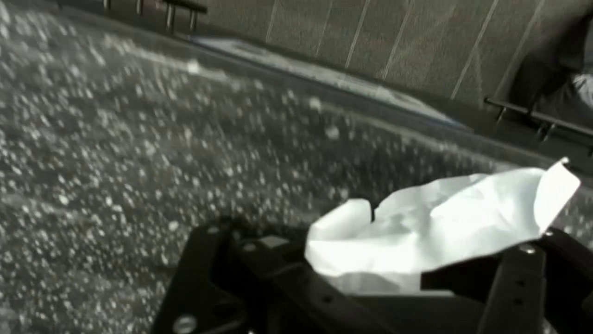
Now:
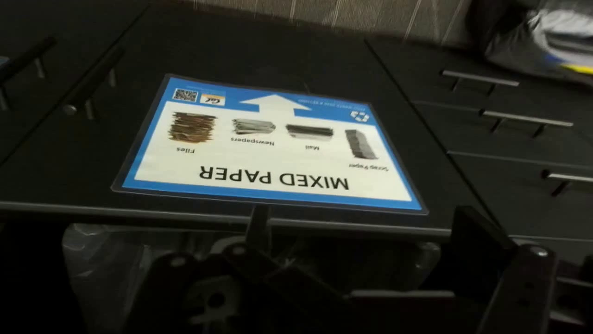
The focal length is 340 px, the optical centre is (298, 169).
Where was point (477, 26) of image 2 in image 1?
[521, 94]
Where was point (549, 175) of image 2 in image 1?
out of view
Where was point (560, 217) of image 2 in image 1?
out of view
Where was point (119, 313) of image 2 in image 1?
hidden
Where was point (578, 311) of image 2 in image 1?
on the gripper
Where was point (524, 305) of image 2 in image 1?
on the gripper
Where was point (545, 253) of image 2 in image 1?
on the gripper
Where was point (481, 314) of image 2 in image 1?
on the gripper
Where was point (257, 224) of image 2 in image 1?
on the gripper
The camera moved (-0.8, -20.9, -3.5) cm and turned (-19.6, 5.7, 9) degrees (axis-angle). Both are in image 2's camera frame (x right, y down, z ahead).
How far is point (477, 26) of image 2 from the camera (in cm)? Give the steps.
In image 1: (521, 94)
Lens distortion: small
Without the rotation = (521, 94) rotated by (19.6, -5.7, -9) degrees = (482, -71)
Parallax in y = -71 − 26 = -97 px
Pixels from centre = -71 − 169 = -240 px
Depth = (focal length × move down − pixels from centre × move ahead) ÷ parallax = (340 × (-20.9) − (-240) × (-3.5)) ÷ (-97) = (-7106 − 840) ÷ (-97) = -7946 ÷ (-97) = 81.9 cm
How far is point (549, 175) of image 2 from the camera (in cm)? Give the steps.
In image 1: out of view, so can't triangulate
Depth by eye ≈ 39.1 cm
